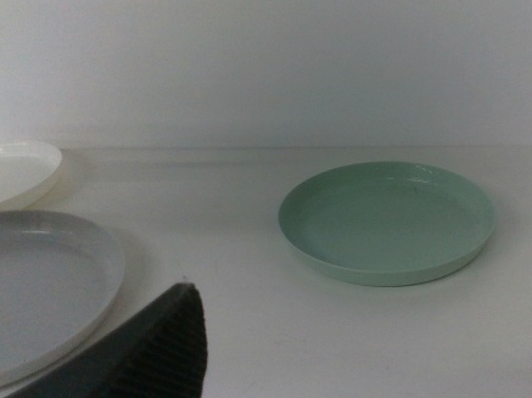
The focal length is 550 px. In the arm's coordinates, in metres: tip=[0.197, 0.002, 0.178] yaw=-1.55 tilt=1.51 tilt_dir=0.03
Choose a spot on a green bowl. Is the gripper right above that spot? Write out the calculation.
Green bowl: pixel (387, 222)
Spot straight below the gripper: below the picture
Error right in the picture ≈ 0.025 m
Error up in the picture ≈ 0.344 m
Picture right, in the arm's axes = (cos(yaw), sin(yaw)) = (cos(-1.55), sin(-1.55)) = (0.021, -1.000)
Picture up, in the arm's axes = (-sin(yaw), cos(yaw)) = (1.000, 0.021)
Move = error right * picture right + error up * picture up = 0.025 * (0.021, -1.000) + 0.344 * (1.000, 0.021) = (0.345, -0.018) m
Goal = tip + move = (0.197, 0.002) + (0.345, -0.018) = (0.542, -0.016) m
Distance to move = sqrt(0.345^2 + (-0.018)^2) = 0.345 m
Lined up (within 0.02 m)? 0.345 >= 0.02, so no
